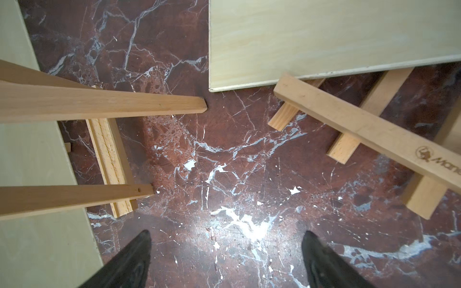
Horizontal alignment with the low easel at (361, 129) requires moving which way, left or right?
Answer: right
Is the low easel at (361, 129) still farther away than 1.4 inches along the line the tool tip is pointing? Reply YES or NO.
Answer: YES
